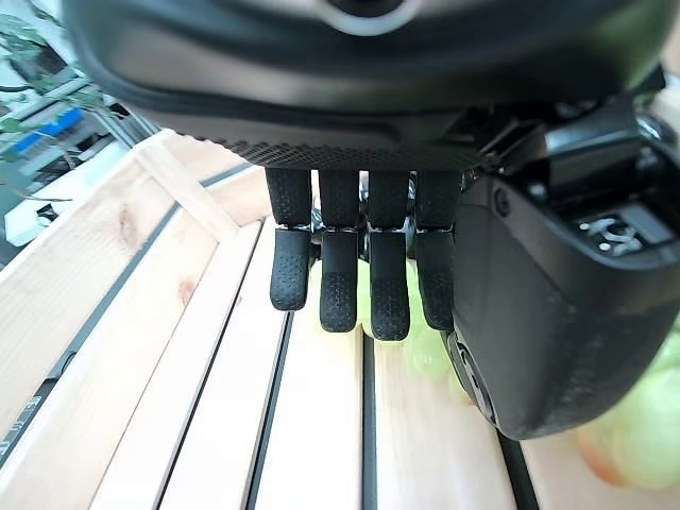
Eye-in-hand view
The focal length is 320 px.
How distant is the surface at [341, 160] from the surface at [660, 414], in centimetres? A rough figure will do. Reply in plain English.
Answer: Going straight from the surface at [660, 414] to the surface at [341, 160] covers 17 cm.
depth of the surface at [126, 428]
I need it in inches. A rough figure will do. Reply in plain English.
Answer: The range from the camera to the surface at [126, 428] is 10 in.
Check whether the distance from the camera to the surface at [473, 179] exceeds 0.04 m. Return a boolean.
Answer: True
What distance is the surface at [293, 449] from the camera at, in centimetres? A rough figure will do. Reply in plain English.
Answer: The depth of the surface at [293, 449] is 21 cm.
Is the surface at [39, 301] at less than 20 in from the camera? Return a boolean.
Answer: True
